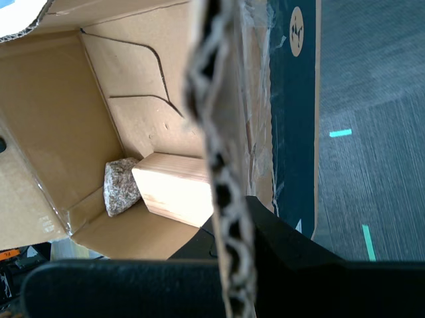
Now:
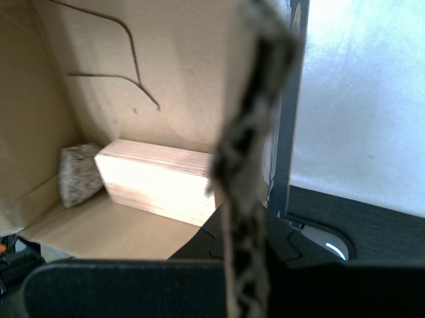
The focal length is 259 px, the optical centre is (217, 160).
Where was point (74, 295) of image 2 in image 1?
on the gripper
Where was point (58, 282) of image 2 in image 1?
on the gripper
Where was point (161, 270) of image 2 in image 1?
on the gripper
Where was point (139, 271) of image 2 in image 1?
on the gripper
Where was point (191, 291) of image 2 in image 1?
on the gripper
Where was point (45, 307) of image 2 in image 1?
on the gripper
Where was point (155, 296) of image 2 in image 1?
on the gripper
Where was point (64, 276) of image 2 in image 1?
on the gripper
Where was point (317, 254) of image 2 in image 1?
on the gripper
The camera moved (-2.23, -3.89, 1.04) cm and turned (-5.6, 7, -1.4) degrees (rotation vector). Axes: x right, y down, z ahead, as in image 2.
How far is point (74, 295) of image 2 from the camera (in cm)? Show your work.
Match in image 1: it moves with the camera, so can't triangulate
Estimated depth ≈ 3.6 cm
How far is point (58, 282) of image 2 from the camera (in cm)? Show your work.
Match in image 1: it moves with the camera, so can't triangulate
Estimated depth ≈ 3.5 cm
